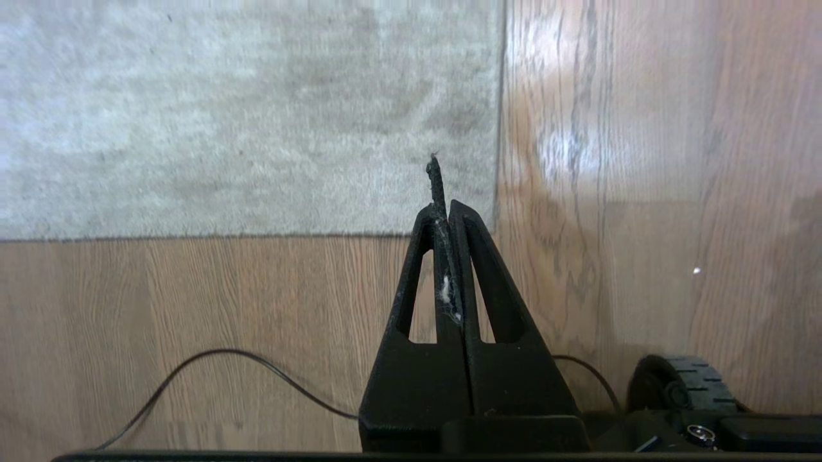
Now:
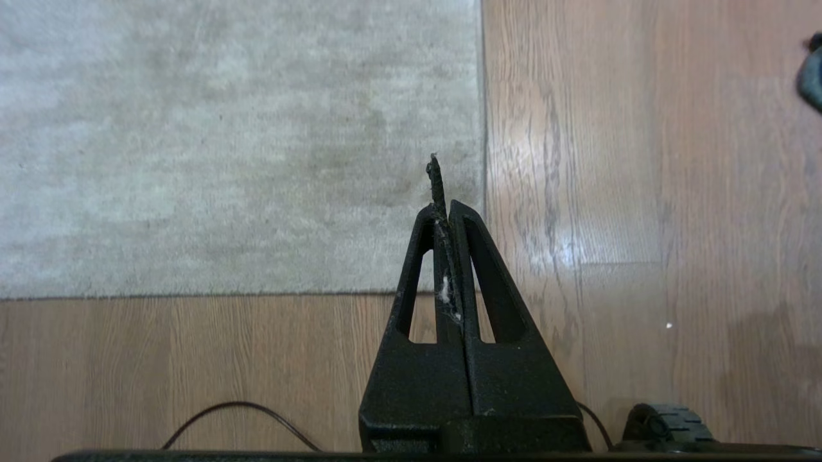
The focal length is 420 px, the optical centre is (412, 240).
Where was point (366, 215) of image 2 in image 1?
[357, 145]
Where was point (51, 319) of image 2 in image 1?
[15, 263]
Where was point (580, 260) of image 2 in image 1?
[606, 199]
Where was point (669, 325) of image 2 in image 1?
[697, 269]
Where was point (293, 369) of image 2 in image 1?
[285, 315]
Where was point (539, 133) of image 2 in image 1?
[570, 39]
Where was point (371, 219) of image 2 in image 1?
[364, 149]
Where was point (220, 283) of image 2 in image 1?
[195, 225]
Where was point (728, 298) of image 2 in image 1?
[768, 241]
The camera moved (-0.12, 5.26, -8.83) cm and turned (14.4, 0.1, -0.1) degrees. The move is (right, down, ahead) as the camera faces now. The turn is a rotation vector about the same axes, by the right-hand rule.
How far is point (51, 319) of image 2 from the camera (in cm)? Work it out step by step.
In image 1: (15, 263)
Lens distortion: small
With the camera's turn undone = (15, 263) rotated by (-14.4, -0.1, 0.1) degrees = (-5, 372)
Disparity in x = -5 − 51 = -56 px
Pixels from centre = -5 − 412 = -417 px
Depth = (focal length × move right − pixels from centre × move ahead) ÷ disparity = (420 × (-0.12) − (-417) × (-8.83)) ÷ (-56) = (-50.4 − 3682.11) ÷ (-56) = -3732.51 ÷ (-56) = 66.7 cm
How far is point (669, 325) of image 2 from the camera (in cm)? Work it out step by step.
In image 1: (697, 269)
Lens distortion: small
With the camera's turn undone = (697, 269) rotated by (-14.4, -0.1, 0.1) degrees = (710, 380)
Disparity in y = 380 − 325 = 55 px
Pixels from centre = 380 − 240 = 140 px
Depth = (focal length × move down − pixels from centre × move ahead) ÷ disparity = (420 × 5.26 − 140 × (-8.83)) ÷ 55 = (2209.2 − (-1236.2)) ÷ 55 = 3445.4 ÷ 55 = 62.6 cm
